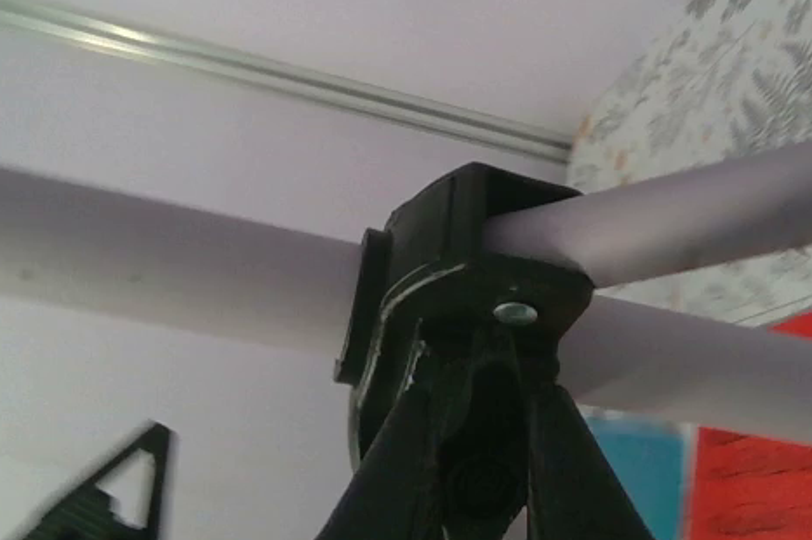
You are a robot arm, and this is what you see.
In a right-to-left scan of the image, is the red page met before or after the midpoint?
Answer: before
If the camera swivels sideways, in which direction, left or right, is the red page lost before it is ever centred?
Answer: left
